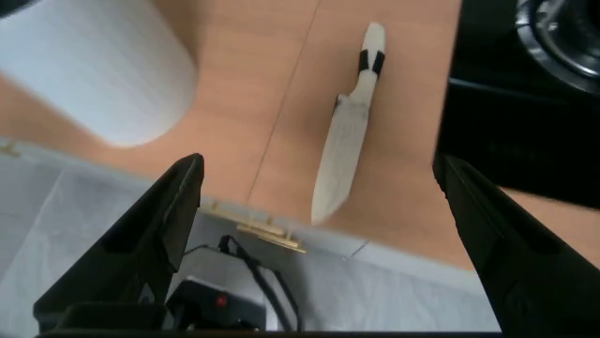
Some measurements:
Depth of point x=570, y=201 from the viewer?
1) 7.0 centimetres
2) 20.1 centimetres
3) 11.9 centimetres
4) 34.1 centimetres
4)
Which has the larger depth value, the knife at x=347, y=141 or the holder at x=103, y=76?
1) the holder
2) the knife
2)
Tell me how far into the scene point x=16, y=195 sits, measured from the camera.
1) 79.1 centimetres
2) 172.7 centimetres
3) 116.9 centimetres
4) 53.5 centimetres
3)
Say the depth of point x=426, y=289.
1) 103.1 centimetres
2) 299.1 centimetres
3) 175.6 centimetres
1)
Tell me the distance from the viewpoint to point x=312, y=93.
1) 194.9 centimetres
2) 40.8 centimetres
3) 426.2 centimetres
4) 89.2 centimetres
2)
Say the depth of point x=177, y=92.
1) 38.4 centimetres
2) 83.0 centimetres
1)
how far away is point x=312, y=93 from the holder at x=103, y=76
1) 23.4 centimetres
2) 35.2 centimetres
1)
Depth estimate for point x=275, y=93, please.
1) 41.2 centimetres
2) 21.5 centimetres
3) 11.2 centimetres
1)
